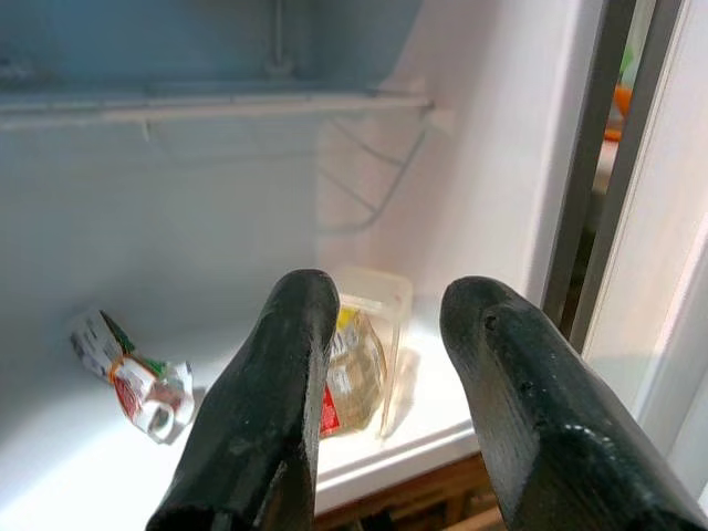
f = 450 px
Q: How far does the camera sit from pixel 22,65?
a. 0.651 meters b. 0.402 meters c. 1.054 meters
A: b
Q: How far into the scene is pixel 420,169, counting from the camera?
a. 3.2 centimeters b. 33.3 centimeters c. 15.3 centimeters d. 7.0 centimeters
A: b
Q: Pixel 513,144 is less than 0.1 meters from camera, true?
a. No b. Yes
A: a
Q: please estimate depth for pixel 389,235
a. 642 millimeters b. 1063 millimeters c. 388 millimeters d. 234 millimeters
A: c
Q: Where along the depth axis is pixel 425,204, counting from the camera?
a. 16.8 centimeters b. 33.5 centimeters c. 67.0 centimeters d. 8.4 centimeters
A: b
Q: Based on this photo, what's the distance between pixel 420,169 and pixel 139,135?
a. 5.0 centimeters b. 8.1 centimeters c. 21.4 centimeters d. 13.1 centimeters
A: c
